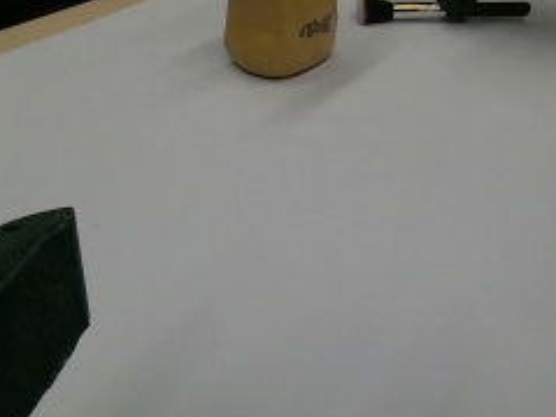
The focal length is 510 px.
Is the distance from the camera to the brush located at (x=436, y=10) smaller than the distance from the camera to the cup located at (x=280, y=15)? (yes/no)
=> no
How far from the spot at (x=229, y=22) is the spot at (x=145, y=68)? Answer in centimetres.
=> 7.2 centimetres
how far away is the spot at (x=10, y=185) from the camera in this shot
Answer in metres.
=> 0.278 metres
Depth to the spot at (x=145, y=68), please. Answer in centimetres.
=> 38.1 centimetres
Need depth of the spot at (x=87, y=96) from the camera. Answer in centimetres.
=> 35.1 centimetres
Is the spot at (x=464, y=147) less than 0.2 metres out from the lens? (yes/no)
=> no
